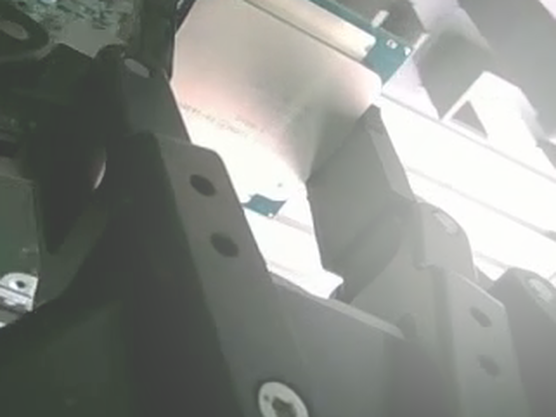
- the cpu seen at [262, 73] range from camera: 14.1 cm
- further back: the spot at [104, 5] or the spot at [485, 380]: the spot at [104, 5]
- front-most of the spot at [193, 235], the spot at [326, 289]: the spot at [193, 235]
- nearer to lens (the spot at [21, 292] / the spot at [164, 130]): the spot at [164, 130]
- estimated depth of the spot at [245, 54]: 13.8 cm
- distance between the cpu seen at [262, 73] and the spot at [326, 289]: 41.1 cm
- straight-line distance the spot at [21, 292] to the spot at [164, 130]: 21.0 cm
